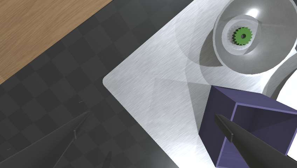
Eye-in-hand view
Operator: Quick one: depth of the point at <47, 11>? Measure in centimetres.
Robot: 92.5
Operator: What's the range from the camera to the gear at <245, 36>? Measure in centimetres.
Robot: 25.3
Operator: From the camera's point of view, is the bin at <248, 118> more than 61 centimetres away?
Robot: No.
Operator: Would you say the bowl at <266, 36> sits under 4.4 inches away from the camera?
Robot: No.
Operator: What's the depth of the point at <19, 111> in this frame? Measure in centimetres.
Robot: 30.4
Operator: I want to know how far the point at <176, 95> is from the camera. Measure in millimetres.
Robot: 290
